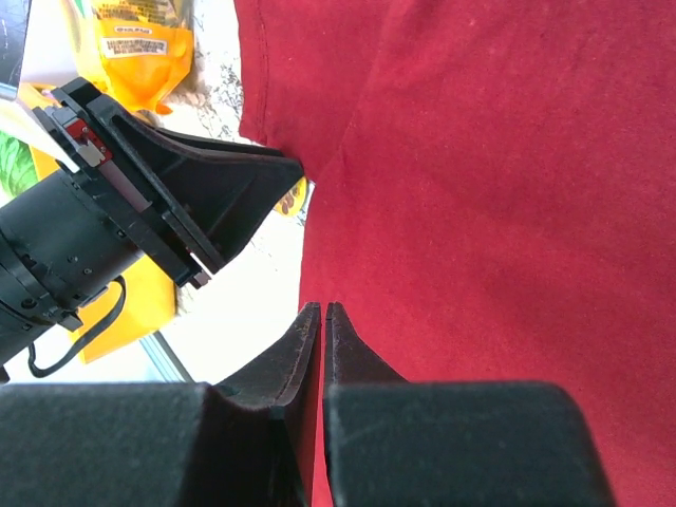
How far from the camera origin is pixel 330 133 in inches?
9.49

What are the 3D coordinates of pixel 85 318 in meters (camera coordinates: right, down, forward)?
(-0.270, 0.066, 0.433)

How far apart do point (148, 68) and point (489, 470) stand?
368mm

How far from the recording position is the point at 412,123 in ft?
0.65

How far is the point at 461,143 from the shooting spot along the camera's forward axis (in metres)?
0.18

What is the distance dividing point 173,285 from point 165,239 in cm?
34.1

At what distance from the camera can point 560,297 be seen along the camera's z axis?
16.9cm

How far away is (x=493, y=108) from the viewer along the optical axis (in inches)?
6.68

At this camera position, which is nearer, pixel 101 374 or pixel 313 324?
pixel 313 324

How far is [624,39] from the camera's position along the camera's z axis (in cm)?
13.3

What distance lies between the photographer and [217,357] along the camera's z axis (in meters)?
0.48

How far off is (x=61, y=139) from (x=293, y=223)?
155 millimetres

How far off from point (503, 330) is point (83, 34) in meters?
0.36

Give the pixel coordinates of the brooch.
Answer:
(292,196)

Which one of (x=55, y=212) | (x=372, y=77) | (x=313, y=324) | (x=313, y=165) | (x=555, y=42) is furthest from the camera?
(x=313, y=165)

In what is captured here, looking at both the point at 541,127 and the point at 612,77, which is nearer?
the point at 612,77

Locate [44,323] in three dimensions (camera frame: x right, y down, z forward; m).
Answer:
(-0.141, 0.032, 0.195)

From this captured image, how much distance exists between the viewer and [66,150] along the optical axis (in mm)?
167
